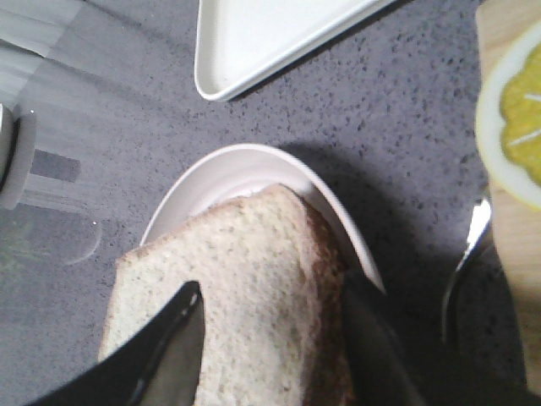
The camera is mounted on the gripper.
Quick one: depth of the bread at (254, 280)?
15 centimetres
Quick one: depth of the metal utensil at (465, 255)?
13 centimetres
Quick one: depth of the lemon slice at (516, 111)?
12 centimetres
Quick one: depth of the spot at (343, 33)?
20 centimetres
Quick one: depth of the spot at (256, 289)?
15 centimetres
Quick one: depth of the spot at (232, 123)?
26 centimetres
